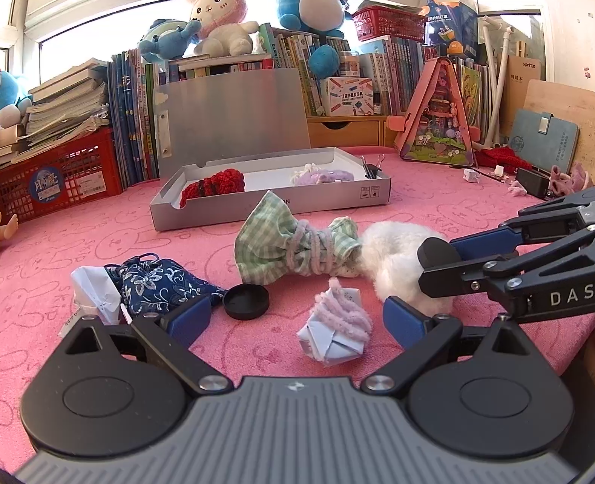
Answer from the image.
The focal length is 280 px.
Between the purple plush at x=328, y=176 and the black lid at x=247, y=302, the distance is 19 cm.
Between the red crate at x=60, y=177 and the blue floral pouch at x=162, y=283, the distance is 51 cm.
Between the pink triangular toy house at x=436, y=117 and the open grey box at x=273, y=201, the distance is 52 cm.
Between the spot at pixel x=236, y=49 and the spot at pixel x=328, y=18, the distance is 26 cm.
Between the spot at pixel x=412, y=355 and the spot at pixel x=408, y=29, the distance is 86 cm.
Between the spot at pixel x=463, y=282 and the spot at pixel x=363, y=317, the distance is 6 cm.
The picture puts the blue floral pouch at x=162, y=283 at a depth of 17 cm.
